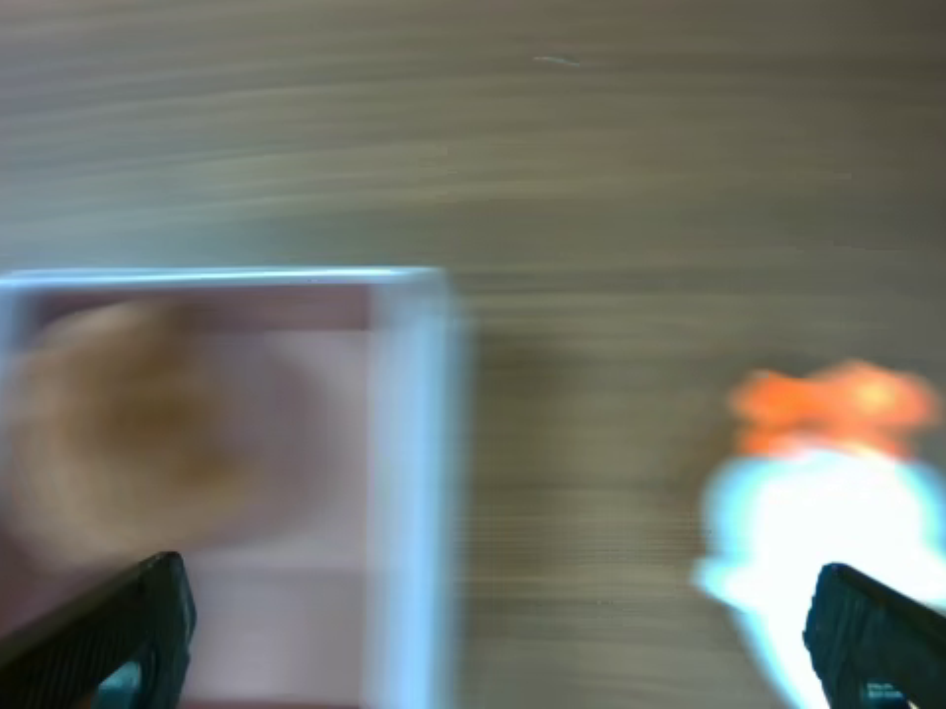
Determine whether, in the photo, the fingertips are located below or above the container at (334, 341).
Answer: below
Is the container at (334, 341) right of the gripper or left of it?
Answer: left
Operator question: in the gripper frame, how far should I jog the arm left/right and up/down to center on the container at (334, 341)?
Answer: 9.6 cm left, 6.6 cm down
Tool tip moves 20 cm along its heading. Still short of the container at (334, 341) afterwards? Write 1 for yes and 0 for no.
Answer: 1
